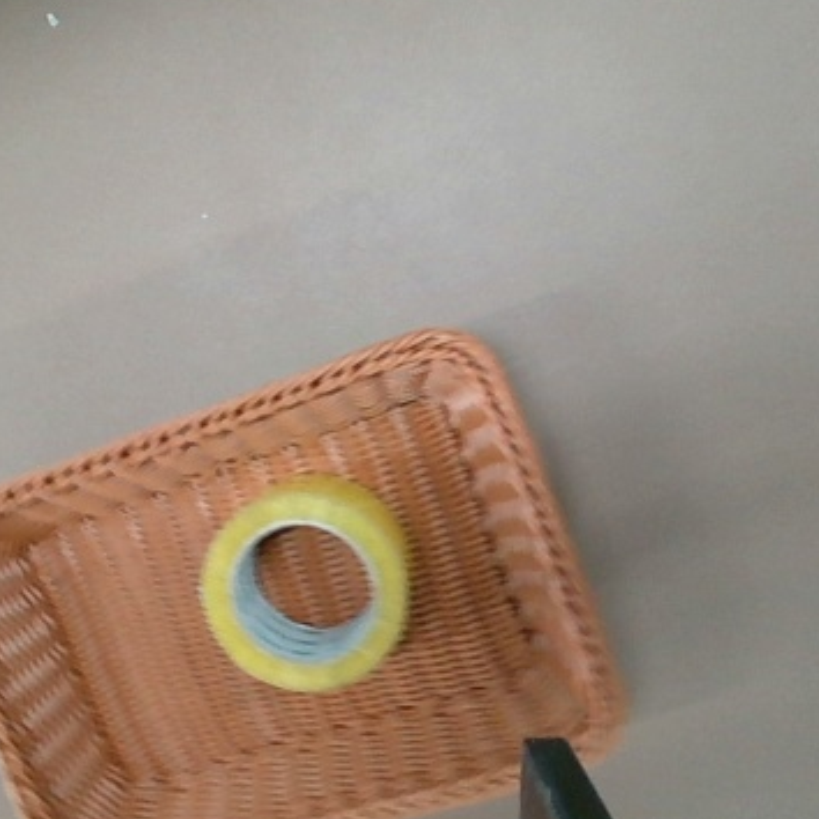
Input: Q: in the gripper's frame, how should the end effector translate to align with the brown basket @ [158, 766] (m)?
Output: left: 0.090 / down: 0.191
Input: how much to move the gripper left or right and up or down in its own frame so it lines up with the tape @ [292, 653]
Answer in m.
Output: left: 0.004 / down: 0.097
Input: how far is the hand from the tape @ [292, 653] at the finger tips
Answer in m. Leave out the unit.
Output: 0.341
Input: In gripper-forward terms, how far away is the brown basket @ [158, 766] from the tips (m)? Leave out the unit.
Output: 0.384
